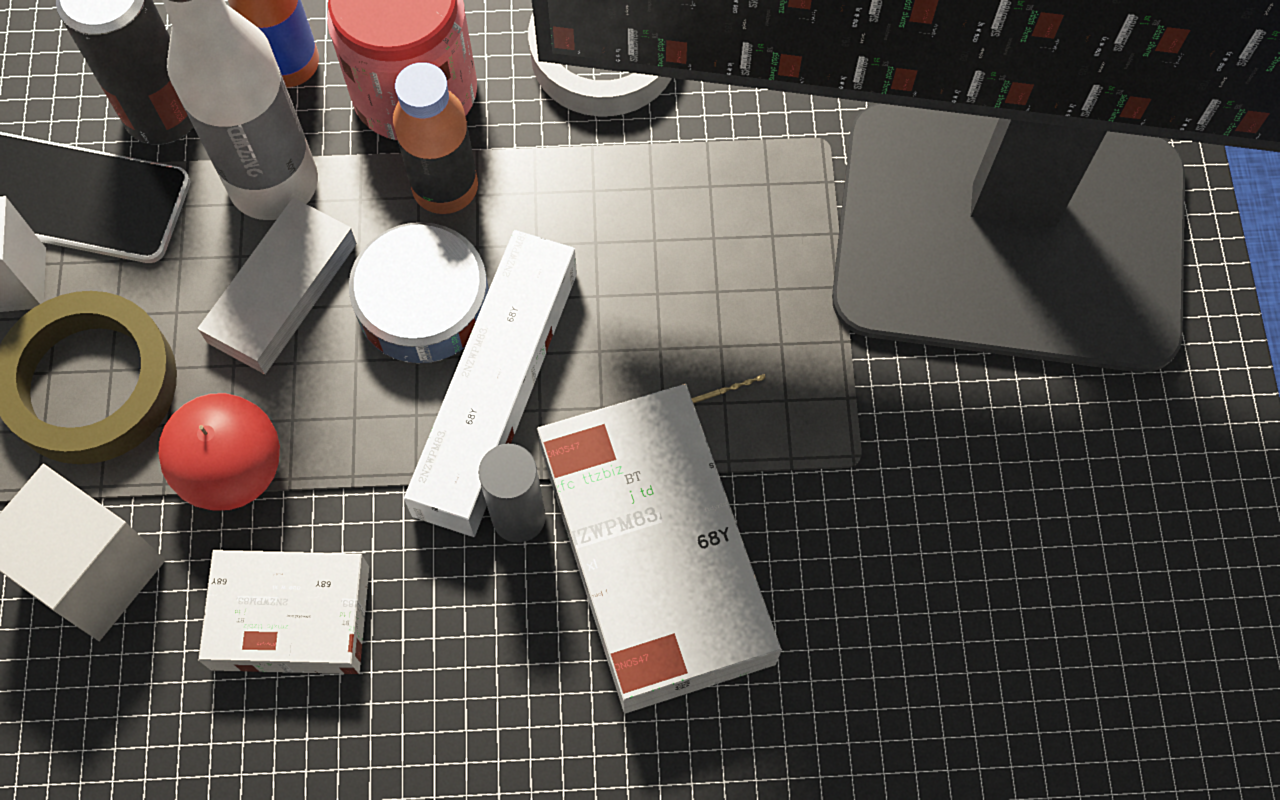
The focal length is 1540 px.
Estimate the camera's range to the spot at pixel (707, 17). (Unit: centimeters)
approx. 82 cm
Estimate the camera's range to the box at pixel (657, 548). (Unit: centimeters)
approx. 88 cm
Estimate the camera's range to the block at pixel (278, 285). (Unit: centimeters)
approx. 96 cm
